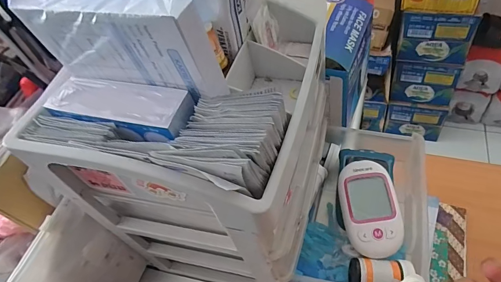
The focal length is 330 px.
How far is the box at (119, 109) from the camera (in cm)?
20.2
